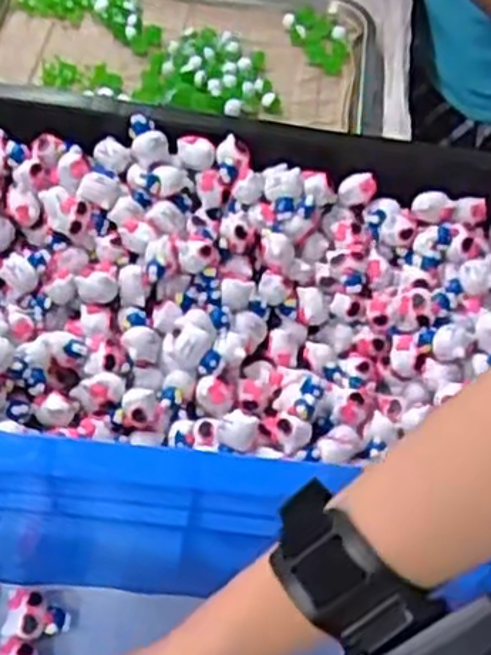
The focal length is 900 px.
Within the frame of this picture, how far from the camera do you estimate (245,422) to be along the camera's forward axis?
20.42 inches

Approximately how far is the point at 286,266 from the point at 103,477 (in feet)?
0.922

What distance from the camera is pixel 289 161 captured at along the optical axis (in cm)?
65.0

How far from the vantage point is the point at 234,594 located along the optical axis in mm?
343

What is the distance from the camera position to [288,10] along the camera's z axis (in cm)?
89.0

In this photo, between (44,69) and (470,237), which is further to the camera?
(44,69)

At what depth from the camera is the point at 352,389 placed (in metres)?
0.566

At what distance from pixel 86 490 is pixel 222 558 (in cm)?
8.7

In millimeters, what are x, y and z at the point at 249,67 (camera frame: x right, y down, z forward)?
(2, -234, 841)

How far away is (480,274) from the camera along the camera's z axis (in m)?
0.616

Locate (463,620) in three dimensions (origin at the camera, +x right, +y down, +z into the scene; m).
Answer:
(0.078, 0.106, 0.325)

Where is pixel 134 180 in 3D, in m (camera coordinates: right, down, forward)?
(-0.078, -0.102, 0.634)

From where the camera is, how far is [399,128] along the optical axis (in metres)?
0.826

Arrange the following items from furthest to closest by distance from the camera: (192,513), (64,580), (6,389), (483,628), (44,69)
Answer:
(44,69) → (6,389) → (64,580) → (192,513) → (483,628)

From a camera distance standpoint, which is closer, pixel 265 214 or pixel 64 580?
pixel 64 580

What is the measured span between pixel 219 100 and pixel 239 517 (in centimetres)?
49.6

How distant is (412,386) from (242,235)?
0.506 feet

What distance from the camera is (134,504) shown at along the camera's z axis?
394 millimetres

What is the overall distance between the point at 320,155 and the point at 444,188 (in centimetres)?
9.5

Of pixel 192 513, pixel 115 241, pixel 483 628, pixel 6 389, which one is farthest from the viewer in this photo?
pixel 115 241

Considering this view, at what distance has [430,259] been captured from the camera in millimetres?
623

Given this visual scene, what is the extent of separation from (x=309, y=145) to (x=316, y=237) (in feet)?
0.209

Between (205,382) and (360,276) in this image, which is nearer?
(205,382)
